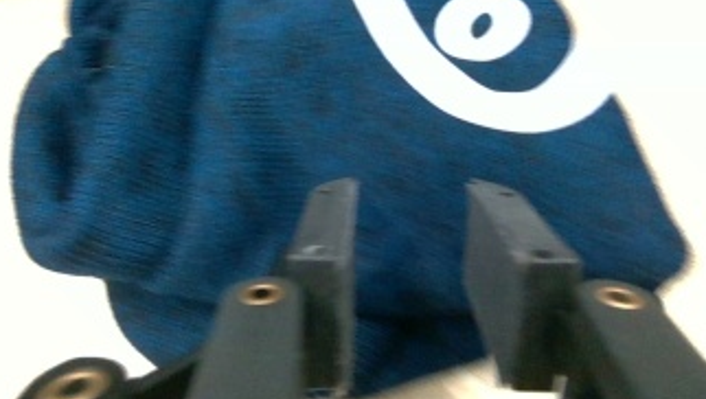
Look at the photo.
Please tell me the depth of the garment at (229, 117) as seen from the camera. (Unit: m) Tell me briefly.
Close to 0.144 meters.
